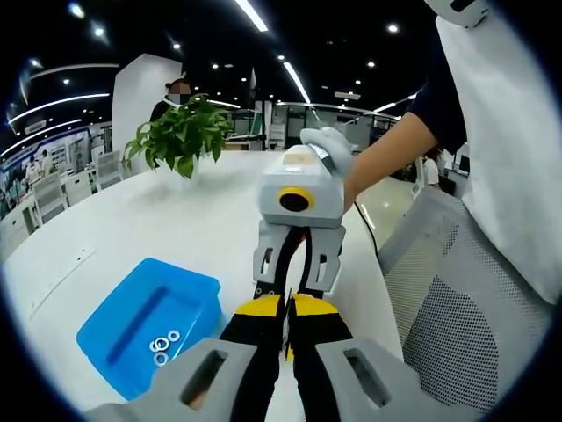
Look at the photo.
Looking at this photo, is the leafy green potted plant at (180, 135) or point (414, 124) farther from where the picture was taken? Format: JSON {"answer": "leafy green potted plant at (180, 135)"}
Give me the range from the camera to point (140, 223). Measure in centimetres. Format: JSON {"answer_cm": 37}
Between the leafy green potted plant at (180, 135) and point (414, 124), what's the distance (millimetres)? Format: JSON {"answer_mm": 544}
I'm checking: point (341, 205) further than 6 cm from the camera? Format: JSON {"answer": true}
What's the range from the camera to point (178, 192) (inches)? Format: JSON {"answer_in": 23}
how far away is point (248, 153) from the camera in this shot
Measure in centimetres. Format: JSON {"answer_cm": 155}
